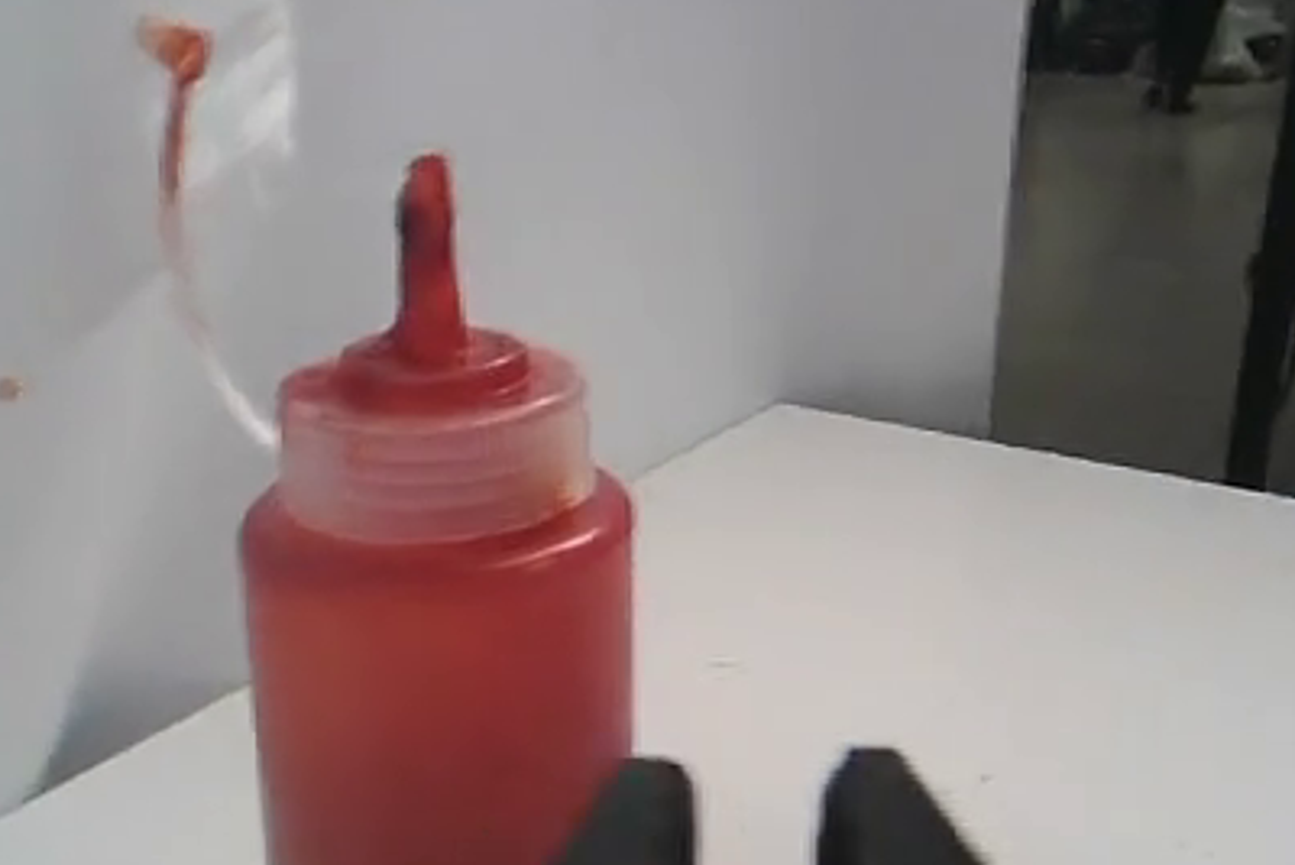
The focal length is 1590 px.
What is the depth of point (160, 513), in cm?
49.2
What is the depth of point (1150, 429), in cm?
299.1
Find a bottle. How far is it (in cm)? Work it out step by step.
Position in the image: (432, 740)
Opposite edges: (250, 638), (634, 605)
Apparent size = √((634 - 250)² + (638 - 605)²) = 385 px
True size ≈ 6.8 cm
Distance = focal length · true size / apparent size = 1590 · 6.8 / 385 = 28.1 cm
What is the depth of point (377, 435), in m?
0.262
